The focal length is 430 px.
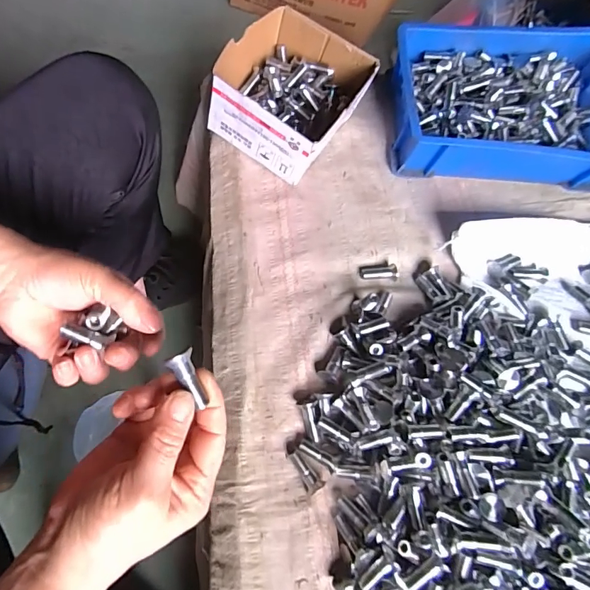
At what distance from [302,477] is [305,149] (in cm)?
30.1

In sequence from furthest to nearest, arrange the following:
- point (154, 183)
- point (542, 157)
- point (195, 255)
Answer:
point (195, 255)
point (542, 157)
point (154, 183)

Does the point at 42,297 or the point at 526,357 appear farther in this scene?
the point at 526,357

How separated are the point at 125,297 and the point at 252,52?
1.189 ft

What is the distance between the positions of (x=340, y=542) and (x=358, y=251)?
10.51 inches

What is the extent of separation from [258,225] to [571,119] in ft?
1.283

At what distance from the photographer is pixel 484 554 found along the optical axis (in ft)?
1.284

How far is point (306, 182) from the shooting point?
1.631 feet

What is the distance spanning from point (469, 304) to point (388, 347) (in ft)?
0.332

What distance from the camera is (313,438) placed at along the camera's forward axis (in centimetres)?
40.7

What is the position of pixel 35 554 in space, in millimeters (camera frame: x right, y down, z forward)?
(-136, 135, 225)

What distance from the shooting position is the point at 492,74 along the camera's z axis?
1.760 ft

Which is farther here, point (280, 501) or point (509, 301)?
point (509, 301)

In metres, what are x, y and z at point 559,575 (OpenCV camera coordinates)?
(0.205, 0.219, 0.413)

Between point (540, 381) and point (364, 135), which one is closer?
point (540, 381)

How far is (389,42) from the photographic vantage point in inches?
42.83

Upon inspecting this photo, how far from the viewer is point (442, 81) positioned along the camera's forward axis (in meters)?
0.528

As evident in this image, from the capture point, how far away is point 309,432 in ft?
1.335

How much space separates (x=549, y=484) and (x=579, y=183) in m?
0.338

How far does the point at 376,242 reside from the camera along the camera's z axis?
49.2 centimetres

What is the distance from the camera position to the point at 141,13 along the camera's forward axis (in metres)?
0.981

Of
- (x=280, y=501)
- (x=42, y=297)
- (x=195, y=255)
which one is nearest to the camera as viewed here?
(x=42, y=297)

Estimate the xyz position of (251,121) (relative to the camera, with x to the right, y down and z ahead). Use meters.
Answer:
(-0.046, -0.181, 0.431)
